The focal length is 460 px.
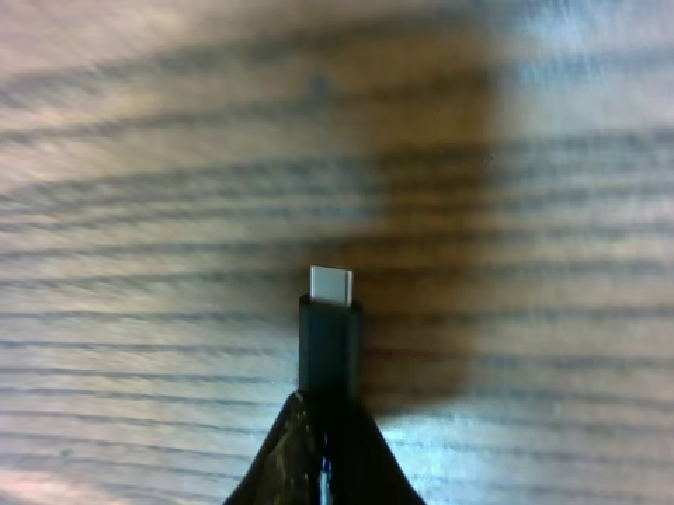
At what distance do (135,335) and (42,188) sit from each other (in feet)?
0.119

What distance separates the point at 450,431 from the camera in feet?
0.311

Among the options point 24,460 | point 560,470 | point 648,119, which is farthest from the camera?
point 24,460

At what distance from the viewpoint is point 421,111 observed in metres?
0.076

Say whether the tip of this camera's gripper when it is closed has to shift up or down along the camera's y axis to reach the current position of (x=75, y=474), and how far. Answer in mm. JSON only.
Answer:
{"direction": "down", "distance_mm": 24}

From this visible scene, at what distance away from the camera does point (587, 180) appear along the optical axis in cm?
7.5

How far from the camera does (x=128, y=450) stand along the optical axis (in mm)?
112

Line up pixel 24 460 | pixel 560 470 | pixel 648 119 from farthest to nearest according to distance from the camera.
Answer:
pixel 24 460, pixel 560 470, pixel 648 119

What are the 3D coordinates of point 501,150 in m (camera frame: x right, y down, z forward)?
(0.028, -0.017, 0.076)

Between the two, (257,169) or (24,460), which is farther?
(24,460)

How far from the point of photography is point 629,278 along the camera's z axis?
7.9 centimetres

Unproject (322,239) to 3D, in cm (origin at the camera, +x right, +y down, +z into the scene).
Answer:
(-0.3, -0.3, 8.6)

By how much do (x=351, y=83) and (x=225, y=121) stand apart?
0.024 m

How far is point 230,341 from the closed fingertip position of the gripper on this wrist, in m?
0.027

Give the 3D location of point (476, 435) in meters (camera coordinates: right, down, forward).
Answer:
(0.029, 0.038, 0.094)

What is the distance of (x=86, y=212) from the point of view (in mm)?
93

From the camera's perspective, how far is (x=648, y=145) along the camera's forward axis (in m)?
0.072

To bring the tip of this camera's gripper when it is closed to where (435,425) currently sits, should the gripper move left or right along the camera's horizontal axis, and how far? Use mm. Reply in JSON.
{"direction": "right", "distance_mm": 21}

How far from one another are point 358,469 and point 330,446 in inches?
0.47

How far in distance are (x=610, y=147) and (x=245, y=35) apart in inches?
2.50

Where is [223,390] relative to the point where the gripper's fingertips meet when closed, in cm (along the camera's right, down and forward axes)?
(-2.5, -0.4, 0.6)

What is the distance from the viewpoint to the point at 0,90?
0.088 meters

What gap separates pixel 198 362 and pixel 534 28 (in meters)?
0.090

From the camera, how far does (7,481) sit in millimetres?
123

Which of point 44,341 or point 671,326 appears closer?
point 671,326

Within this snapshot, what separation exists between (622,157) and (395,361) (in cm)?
5.4

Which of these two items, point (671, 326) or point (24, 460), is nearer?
point (671, 326)
